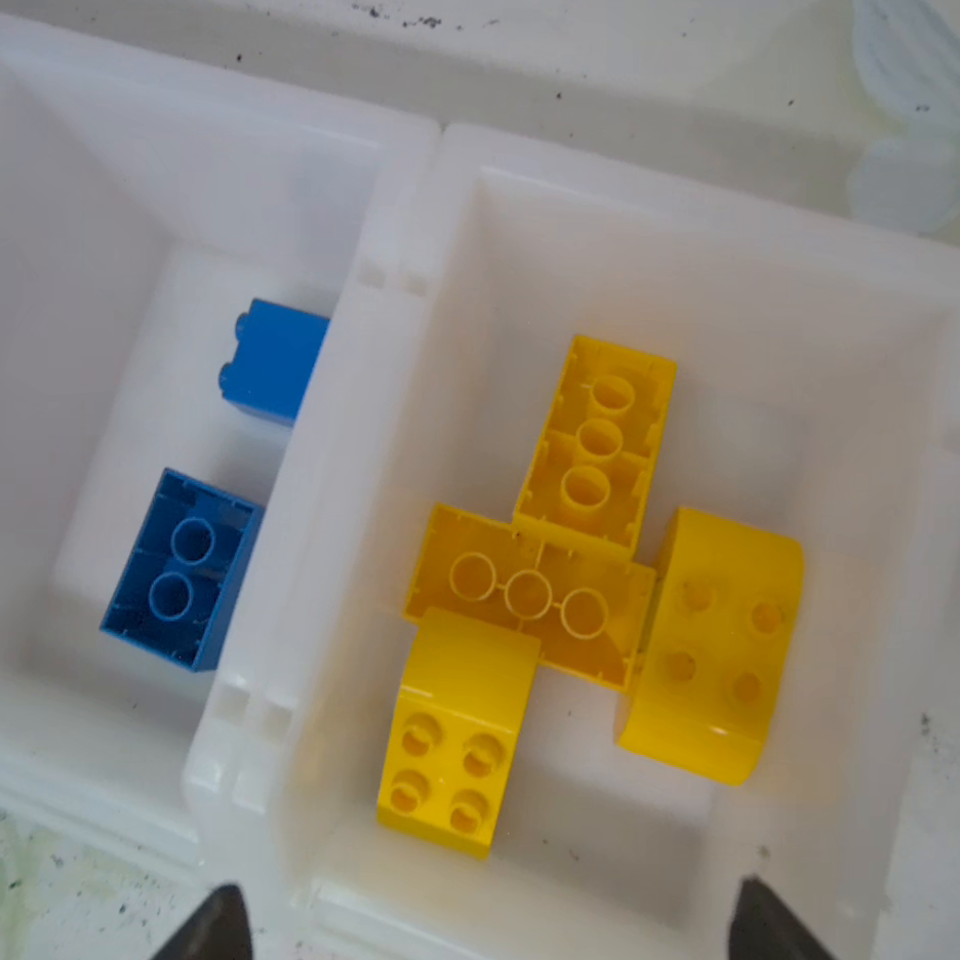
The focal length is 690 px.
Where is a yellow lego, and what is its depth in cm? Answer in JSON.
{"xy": [470, 669], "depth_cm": 17.2}
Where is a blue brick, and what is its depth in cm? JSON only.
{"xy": [169, 613], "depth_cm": 20.1}
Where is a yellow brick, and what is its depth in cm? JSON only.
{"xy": [586, 485], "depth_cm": 18.5}
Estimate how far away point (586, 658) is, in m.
0.18
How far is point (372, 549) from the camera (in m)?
0.15
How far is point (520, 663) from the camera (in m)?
0.17
